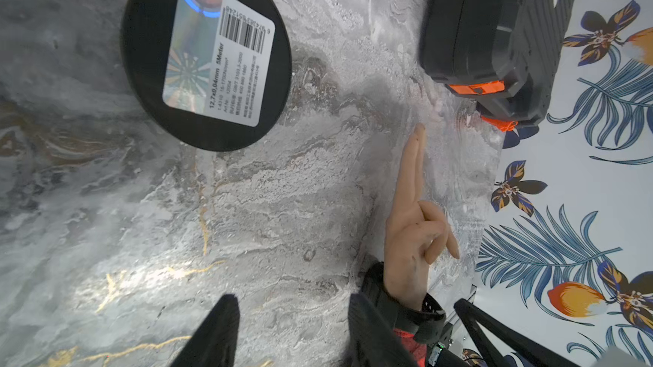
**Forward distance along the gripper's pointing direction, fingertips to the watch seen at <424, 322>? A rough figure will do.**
95 mm

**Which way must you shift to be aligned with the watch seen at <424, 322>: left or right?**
Right

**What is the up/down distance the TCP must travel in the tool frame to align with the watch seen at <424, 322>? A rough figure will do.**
Down by 152 mm

